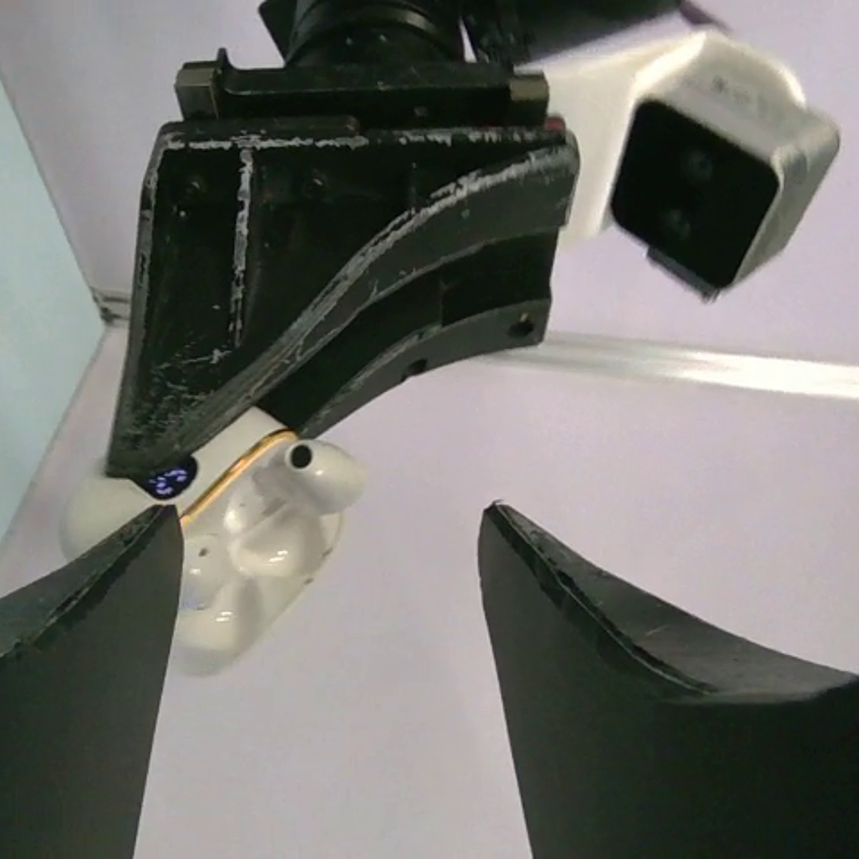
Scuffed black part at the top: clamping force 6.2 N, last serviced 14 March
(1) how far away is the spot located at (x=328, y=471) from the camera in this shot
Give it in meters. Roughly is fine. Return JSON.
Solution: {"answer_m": 0.16}
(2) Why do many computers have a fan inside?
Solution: The fan moves air over hot parts to keep them from overheating.
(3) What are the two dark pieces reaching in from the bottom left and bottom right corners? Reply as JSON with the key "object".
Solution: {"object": "gripper fingers"}
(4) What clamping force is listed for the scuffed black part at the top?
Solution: 6.2 N
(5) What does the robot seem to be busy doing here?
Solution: handling wireless earbuds and their case
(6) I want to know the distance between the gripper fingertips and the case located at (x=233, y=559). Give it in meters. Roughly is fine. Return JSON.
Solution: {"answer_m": 0.03}
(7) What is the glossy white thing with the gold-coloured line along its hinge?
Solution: an open earbud case
